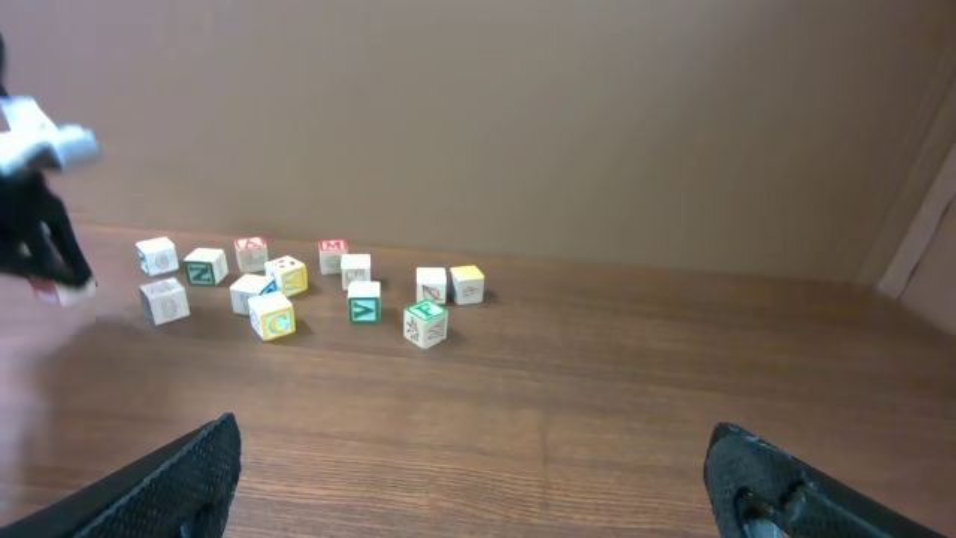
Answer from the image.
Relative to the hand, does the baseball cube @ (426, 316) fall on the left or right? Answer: left
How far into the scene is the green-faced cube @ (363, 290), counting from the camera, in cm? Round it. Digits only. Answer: 47
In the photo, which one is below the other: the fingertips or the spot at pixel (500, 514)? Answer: the spot at pixel (500, 514)
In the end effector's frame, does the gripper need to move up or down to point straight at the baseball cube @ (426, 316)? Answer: down
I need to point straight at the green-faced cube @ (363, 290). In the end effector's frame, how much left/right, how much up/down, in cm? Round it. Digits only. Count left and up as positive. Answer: (11, -14)
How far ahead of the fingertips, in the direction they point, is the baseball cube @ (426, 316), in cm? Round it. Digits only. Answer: 30
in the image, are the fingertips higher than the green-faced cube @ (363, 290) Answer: no
